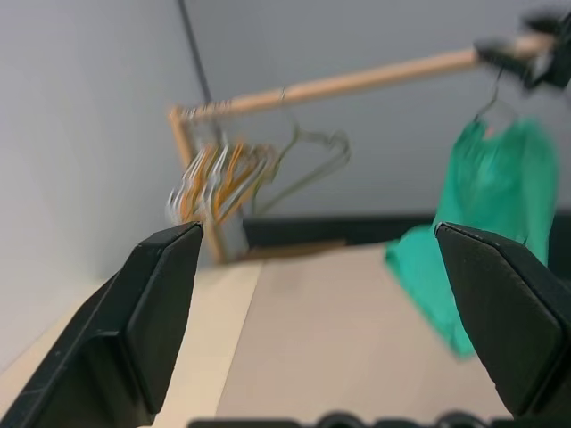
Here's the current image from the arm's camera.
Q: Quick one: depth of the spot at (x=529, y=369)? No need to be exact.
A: 67 millimeters
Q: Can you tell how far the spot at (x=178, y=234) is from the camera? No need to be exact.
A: 87 millimeters
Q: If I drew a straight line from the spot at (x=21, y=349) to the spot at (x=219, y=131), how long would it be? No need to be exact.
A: 496 millimeters
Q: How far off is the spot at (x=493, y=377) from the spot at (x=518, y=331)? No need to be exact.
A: 16 millimeters
